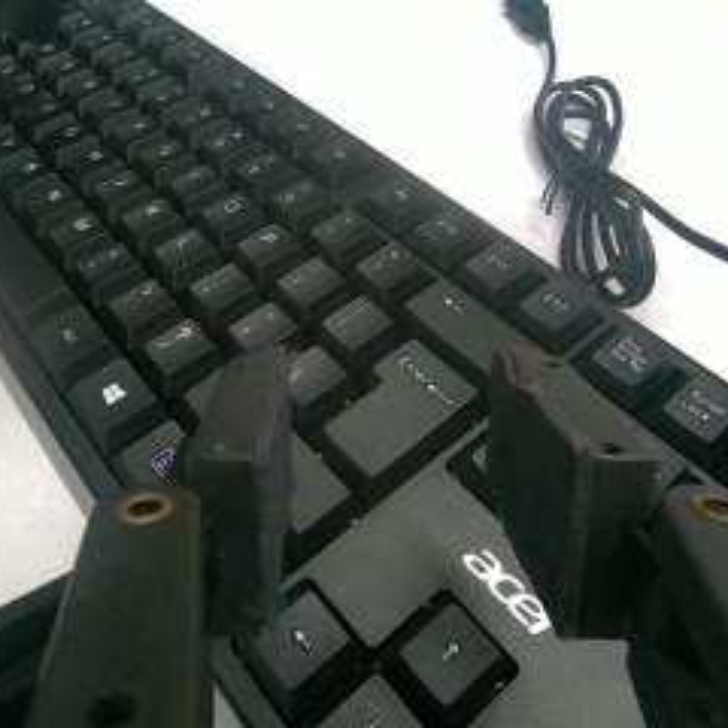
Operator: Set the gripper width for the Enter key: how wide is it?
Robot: Probably around 0.8 in.
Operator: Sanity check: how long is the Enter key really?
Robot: It measures roughly 1.4 in.
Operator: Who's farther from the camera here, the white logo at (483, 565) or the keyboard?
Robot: The more distant is the keyboard.
